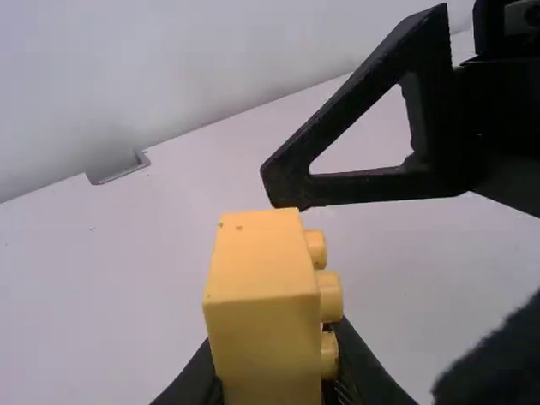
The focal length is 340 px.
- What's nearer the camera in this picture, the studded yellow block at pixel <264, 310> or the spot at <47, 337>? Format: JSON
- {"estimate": "studded yellow block at pixel <264, 310>"}
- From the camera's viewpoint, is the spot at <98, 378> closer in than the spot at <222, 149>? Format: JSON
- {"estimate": true}
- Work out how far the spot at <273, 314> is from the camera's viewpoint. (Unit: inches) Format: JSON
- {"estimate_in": 2.1}
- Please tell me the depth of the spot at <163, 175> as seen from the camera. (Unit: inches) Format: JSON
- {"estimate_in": 14.8}
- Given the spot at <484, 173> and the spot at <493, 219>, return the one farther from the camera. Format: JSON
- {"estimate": "spot at <493, 219>"}
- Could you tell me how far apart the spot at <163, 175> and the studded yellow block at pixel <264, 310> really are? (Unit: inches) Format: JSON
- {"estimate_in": 13.7}
